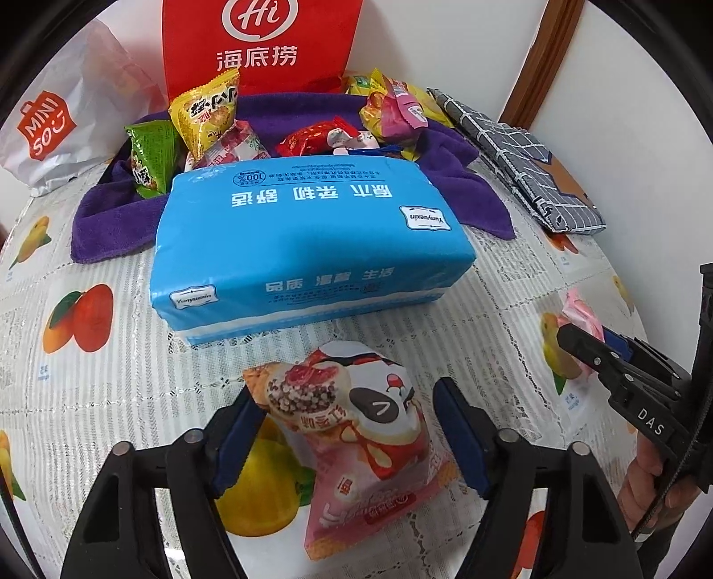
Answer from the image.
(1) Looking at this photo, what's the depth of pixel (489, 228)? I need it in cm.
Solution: approximately 22.4cm
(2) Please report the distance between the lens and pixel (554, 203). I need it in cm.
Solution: approximately 26.6cm
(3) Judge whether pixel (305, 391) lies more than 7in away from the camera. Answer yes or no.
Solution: no
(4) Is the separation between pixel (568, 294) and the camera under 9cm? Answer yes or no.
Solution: no
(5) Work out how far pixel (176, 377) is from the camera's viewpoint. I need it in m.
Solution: approximately 0.122m
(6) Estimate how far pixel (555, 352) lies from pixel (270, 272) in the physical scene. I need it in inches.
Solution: approximately 8.6in
